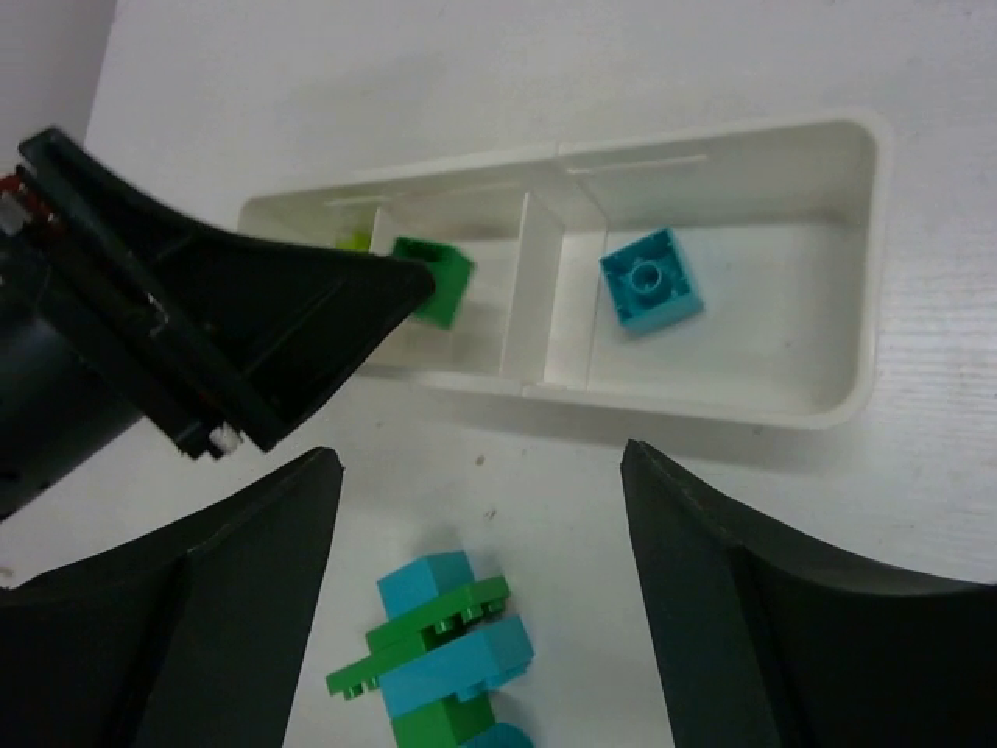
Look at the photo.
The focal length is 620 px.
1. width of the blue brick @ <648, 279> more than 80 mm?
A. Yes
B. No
B
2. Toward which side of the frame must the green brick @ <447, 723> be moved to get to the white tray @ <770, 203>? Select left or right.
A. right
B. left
A
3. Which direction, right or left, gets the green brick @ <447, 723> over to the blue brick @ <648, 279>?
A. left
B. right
B
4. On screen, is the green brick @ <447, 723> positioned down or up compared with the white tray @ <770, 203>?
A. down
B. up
A
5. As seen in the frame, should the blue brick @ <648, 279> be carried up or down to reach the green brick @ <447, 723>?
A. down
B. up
A
